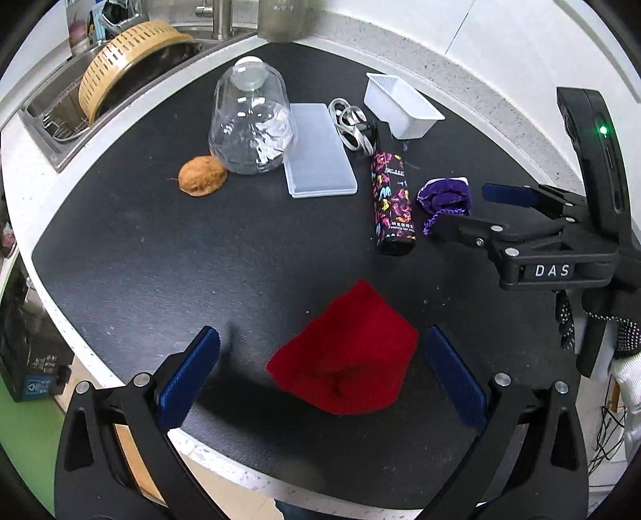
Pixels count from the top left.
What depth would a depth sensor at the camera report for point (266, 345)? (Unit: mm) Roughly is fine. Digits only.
130
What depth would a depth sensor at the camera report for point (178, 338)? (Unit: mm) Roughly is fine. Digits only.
121
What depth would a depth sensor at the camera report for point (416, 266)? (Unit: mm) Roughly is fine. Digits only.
167
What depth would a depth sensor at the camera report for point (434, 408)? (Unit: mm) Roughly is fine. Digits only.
131
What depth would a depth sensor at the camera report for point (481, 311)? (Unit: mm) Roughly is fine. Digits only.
165
